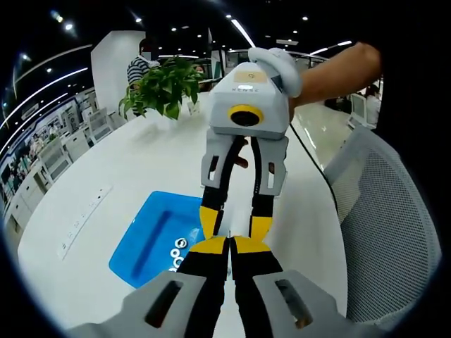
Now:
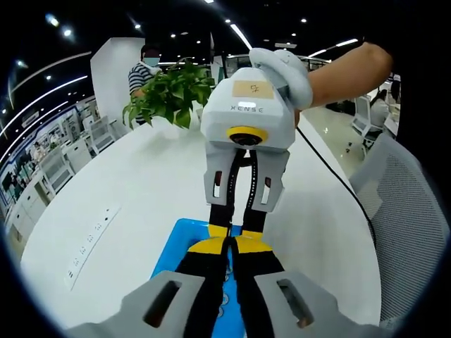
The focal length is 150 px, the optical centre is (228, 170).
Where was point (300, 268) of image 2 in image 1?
hidden
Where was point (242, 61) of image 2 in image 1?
[242, 56]
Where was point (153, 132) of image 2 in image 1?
[147, 123]
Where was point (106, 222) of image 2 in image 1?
[99, 199]
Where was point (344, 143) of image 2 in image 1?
[340, 141]
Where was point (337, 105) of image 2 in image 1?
[336, 103]
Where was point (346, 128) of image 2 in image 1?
[343, 126]
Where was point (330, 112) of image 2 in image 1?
[329, 110]
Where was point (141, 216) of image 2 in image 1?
[128, 194]
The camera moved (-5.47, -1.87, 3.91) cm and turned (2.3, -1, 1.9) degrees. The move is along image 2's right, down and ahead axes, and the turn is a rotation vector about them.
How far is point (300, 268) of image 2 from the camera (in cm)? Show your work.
Match in image 1: hidden, so can't triangulate
Estimated depth: about 16.8 cm
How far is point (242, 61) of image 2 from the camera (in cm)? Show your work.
Match in image 1: (242, 56)
Lens distortion: too large to triangulate
Estimated depth: about 495.7 cm
